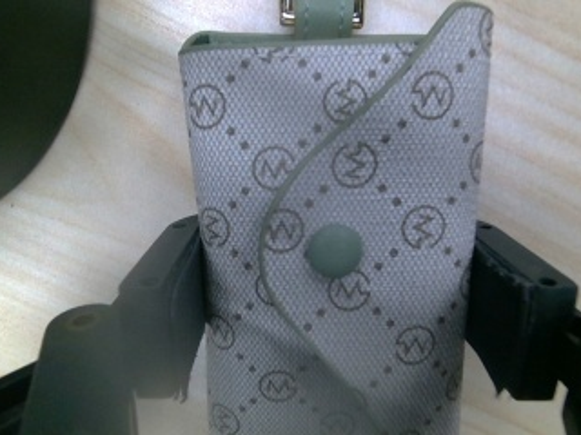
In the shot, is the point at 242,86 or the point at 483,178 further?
the point at 483,178

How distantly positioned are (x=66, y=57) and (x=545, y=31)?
112 millimetres

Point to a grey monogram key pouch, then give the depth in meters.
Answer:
(333, 182), 0.068 meters

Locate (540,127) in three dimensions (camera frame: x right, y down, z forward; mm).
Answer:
(61, -22, 95)

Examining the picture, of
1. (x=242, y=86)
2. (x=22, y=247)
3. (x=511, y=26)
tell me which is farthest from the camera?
(x=22, y=247)

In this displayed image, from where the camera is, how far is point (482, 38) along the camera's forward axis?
6.4cm

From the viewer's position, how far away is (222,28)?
9.6 cm

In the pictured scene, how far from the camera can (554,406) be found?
11.0 cm

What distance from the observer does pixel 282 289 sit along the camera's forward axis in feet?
0.241

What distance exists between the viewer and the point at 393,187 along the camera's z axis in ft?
0.223

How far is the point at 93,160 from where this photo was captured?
105 mm

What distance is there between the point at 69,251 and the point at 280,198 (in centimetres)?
7.5

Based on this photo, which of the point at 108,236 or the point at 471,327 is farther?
the point at 108,236

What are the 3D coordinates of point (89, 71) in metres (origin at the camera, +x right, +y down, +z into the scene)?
(-0.051, -0.037, 0.100)

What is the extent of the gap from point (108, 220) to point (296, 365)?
67 mm

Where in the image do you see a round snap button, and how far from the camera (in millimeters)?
[333, 249], 70 millimeters

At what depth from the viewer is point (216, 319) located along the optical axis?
81mm

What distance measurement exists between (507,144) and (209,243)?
0.249ft

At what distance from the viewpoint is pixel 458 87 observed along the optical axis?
0.065 metres
